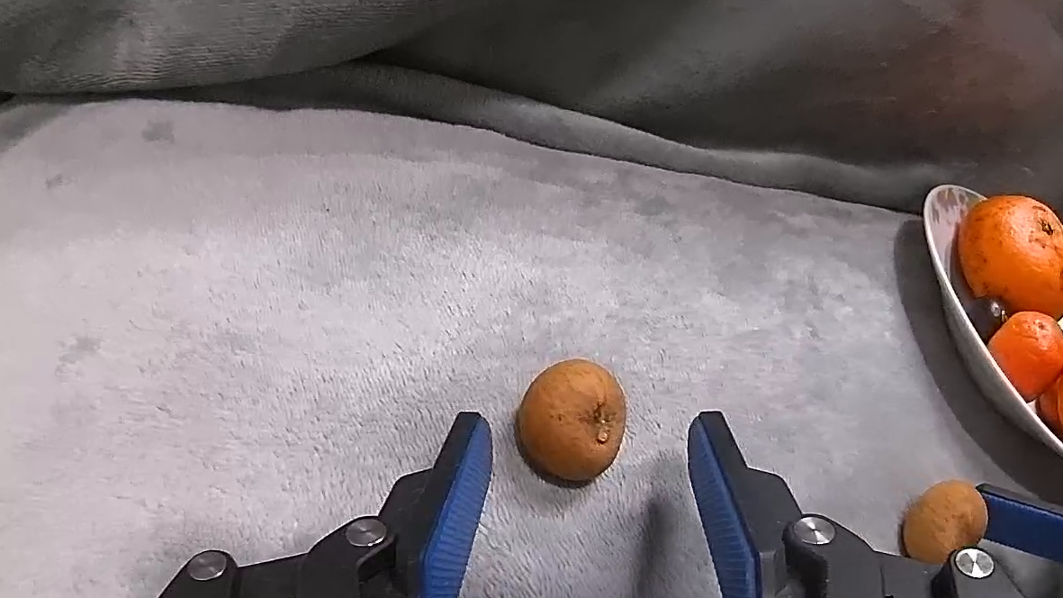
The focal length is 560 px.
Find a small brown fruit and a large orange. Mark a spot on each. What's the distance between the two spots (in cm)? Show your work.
Small brown fruit: pixel (573, 406), depth ≈ 11.8 cm
Large orange: pixel (1013, 248), depth ≈ 20.2 cm
Offset in the image plane ≈ 20.4 cm
Depth offset = 20.2 - 11.8 = 8.4 cm
Total distance = √(offset in the image plane² + depth offset²) = √(20.4² + 8.4²) = 22.1 cm
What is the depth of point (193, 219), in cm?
13.4
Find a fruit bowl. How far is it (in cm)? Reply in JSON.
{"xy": [949, 203], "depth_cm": 24.6}
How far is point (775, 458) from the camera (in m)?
0.147
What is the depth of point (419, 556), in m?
0.072
